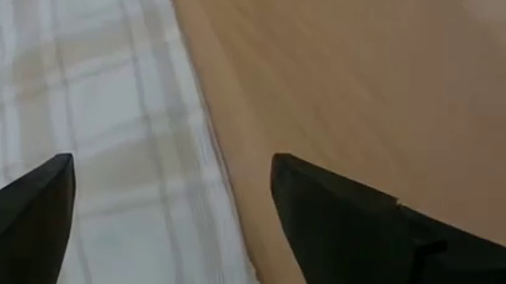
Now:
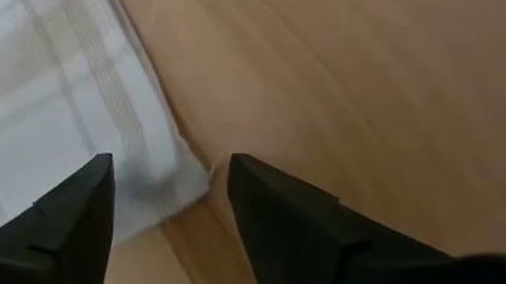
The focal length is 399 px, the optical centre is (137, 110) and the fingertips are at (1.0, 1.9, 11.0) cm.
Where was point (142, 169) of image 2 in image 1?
[216, 281]
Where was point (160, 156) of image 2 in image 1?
[231, 274]
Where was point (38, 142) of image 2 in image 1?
[132, 233]
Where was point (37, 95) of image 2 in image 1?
[139, 197]
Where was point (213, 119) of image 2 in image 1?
[276, 256]
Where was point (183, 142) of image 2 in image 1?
[251, 267]
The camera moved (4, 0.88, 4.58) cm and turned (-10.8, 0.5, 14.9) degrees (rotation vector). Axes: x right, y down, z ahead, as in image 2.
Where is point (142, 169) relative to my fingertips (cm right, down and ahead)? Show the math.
Match in image 1: (216, 281)
Lens distortion: small
Corrected for the turn = (216, 281) rotated by (10.8, -0.5, -14.9) degrees = (238, 175)
Parallax in x = 238 - 142 = 96 px
Pixels from centre = 238 - 137 = 101 px
Depth = (focal length · move right - pixels from centre · move ahead) / parallax = (399 · 4 - 101 · 4.58) / 96 = (1596 - 462.58) / 96 = 1133.42 / 96 = 11.8 cm
Right of the camera = (x - centre x) · depth / focal length = (142 - 137) · 11.8 / 399 = 0.1 cm
Down from the camera = (y - centre y) · depth / focal length = (169 - 110) · 11.8 / 399 = 1.7 cm
From the fingertips = (right, down, depth) - fingertips = (0.1, 1.7, 11.8) - (1.0, 1.9, 11.0) = (-0.9, -0.2, 0.8) cm
Between the fingers? maybe
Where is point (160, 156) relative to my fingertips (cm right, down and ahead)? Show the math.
Match in image 1: (231, 274)
Lens distortion: small
Corrected for the turn = (231, 274) rotated by (10.8, -0.5, -14.9) degrees = (250, 165)
Parallax in x = 250 - 160 = 90 px
Pixels from centre = 250 - 137 = 113 px
Depth = (focal length · move right - pixels from centre · move ahead) / parallax = (399 · 4 - 113 · 4.58) / 90 = (1596 - 517.54) / 90 = 1078.46 / 90 = 12.0 cm
Right of the camera = (x - centre x) · depth / focal length = (160 - 137) · 12.0 / 399 = 0.7 cm
Down from the camera = (y - centre y) · depth / focal length = (156 - 110) · 12.0 / 399 = 1.4 cm
From the fingertips = (right, down, depth) - fingertips = (0.7, 1.4, 12.0) - (1.0, 1.9, 11.0) = (-0.3, -0.5, 1.0) cm
Between the fingers? maybe
